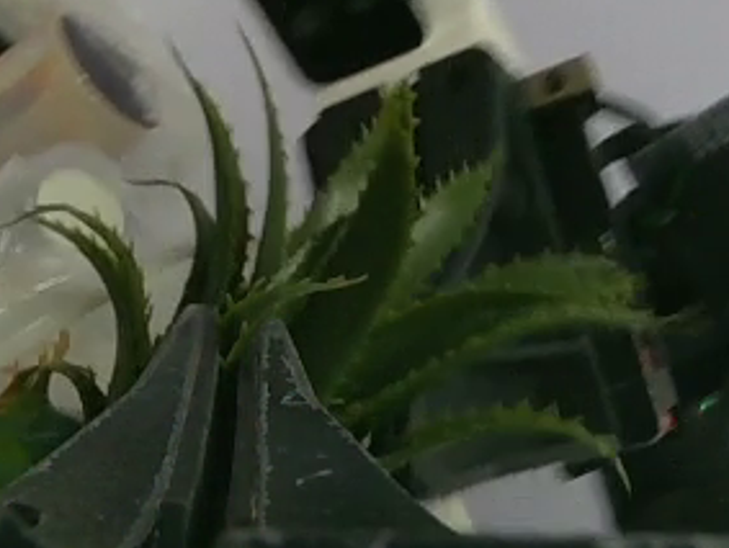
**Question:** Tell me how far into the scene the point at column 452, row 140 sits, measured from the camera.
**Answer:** About 23.8 cm

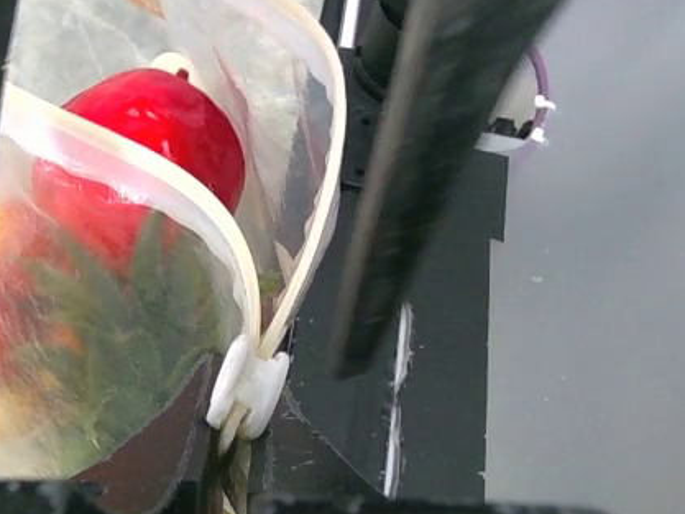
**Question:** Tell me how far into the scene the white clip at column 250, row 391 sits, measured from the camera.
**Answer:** About 10.6 cm

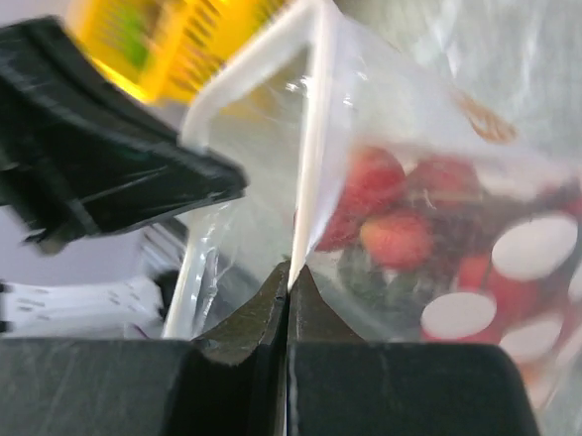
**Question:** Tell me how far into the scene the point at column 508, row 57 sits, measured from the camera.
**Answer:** About 45.7 cm

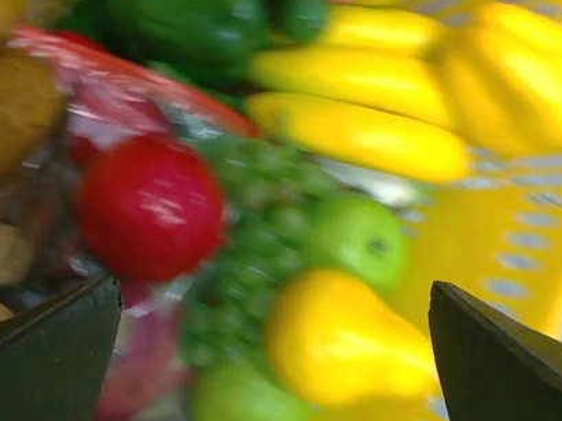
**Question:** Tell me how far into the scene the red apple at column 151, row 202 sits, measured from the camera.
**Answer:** About 24.8 cm

